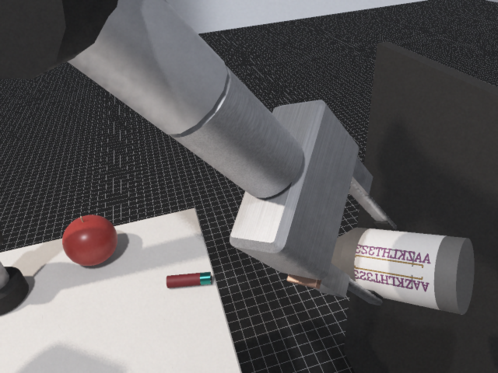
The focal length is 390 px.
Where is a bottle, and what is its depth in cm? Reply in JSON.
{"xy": [409, 266], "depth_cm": 30.3}
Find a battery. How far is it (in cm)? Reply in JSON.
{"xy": [188, 280], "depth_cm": 56.5}
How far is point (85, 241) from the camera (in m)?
0.58
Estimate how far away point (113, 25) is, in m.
0.13
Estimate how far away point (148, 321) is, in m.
0.53
